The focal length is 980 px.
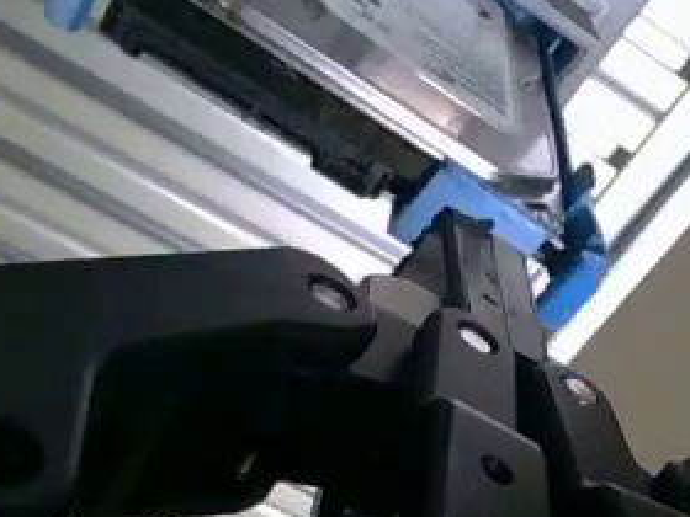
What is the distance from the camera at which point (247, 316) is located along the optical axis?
0.102 metres

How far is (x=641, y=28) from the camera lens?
324 millimetres

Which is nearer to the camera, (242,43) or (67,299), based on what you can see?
(67,299)

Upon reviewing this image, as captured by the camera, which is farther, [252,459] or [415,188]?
[415,188]

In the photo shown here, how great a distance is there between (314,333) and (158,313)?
0.018 meters

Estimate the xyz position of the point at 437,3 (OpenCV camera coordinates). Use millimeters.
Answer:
(24, -64, 249)

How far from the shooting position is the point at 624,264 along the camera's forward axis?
37.0 cm

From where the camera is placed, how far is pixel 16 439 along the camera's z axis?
3.00 inches

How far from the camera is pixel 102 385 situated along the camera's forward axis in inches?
3.48

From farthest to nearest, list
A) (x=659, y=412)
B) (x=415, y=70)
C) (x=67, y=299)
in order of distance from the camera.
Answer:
(x=659, y=412), (x=415, y=70), (x=67, y=299)

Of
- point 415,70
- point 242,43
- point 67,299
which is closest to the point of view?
point 67,299

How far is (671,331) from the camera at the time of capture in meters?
1.337

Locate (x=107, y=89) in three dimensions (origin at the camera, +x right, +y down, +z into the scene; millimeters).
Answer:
(-83, -59, 356)

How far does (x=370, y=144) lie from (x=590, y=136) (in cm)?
18.2

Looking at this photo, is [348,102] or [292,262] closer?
[292,262]

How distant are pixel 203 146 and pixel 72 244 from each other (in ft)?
0.227

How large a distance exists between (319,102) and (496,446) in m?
0.103

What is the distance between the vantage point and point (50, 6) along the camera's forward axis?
6.74 inches

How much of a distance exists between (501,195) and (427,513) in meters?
0.114

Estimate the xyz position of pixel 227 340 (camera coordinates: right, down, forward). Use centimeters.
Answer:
(-1.2, 0.8, 9.9)

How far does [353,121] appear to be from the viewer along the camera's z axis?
0.187m

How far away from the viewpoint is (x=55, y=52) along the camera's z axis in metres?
0.352

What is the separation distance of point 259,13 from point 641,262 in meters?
0.232
